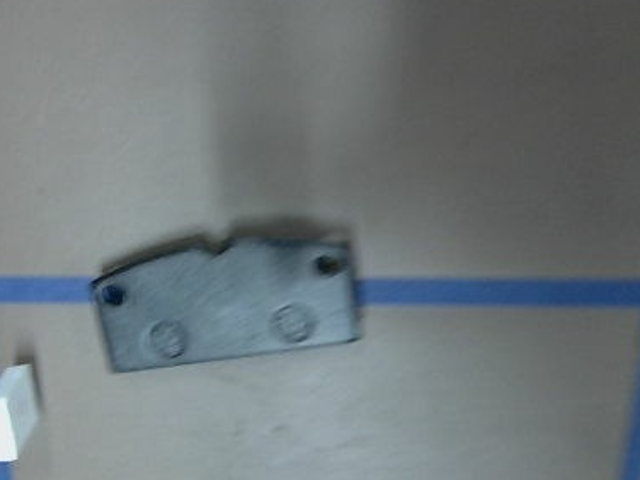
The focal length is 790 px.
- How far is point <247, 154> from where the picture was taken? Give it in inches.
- About 10 in
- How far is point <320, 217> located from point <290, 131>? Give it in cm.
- About 3 cm
